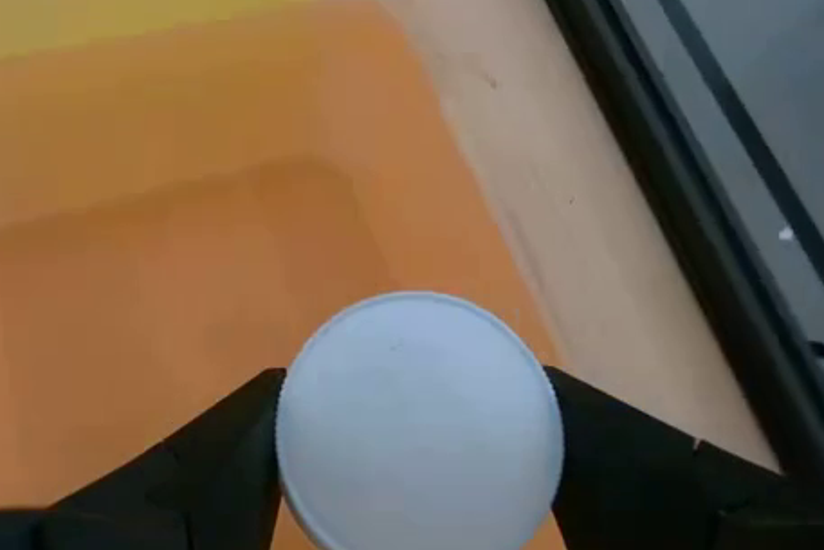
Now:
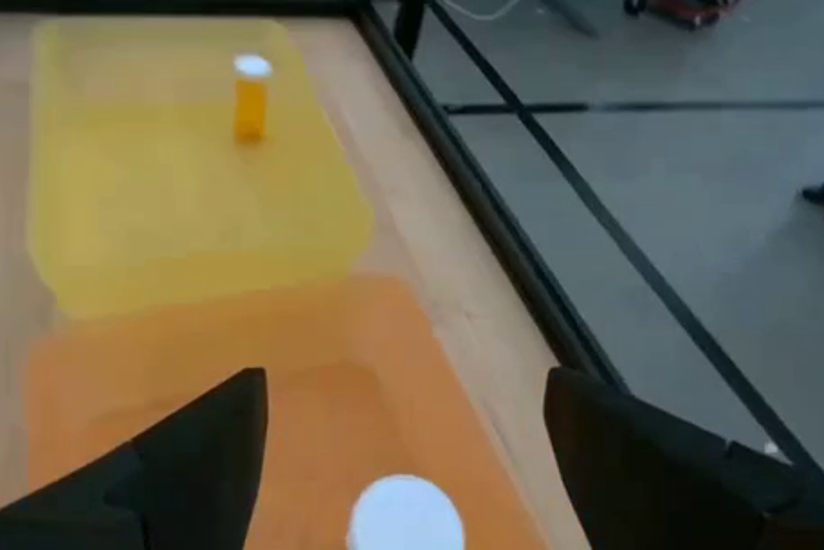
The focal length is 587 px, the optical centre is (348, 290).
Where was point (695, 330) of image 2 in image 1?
[729, 108]
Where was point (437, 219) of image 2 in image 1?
out of view
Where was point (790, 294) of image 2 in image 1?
out of view
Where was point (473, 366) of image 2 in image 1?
[500, 167]
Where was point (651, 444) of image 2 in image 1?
on the gripper
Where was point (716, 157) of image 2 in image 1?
out of view
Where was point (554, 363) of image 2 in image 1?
[619, 160]
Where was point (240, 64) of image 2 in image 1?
out of view
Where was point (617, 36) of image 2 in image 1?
out of view
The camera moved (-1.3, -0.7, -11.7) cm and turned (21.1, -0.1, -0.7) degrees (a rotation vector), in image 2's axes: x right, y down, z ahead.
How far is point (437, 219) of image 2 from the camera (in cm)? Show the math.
In image 1: out of view, so can't triangulate
Depth by eye: about 44.9 cm
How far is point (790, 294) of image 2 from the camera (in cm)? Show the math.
In image 1: out of view, so can't triangulate
Depth by eye: about 178.1 cm
